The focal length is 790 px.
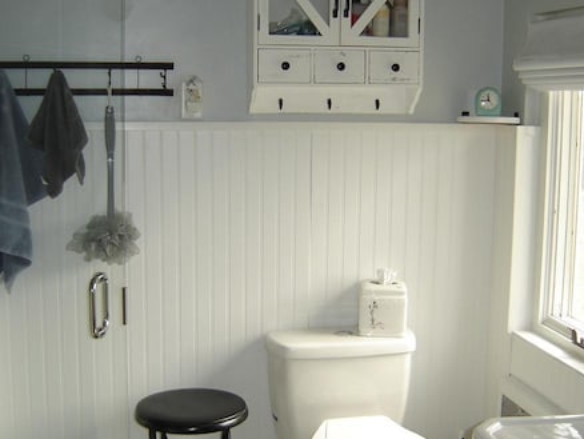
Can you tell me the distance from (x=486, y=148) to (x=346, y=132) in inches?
21.7

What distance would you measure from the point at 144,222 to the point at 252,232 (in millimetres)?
388

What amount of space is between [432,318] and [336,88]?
3.19 ft

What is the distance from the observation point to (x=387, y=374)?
282 centimetres

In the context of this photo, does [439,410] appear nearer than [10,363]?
No

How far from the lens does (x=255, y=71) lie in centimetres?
267

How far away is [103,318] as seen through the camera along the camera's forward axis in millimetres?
2626

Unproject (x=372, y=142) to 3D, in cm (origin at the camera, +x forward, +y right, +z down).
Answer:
(293, 30, -29)

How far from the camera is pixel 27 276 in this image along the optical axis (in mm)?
2559

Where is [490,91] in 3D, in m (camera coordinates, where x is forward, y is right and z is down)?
(2.86, 0.72, -0.46)

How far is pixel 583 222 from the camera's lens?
2664 mm

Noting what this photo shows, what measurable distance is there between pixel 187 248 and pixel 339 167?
630 millimetres

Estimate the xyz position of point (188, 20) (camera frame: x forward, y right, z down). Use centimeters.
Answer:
(278, -36, -70)

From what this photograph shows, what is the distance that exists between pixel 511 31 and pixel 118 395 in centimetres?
195

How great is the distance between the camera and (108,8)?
2.45 m

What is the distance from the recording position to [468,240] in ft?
9.97

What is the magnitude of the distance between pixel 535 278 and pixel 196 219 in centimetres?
126

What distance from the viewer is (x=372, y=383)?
2.82 metres

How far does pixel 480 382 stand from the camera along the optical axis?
311 centimetres
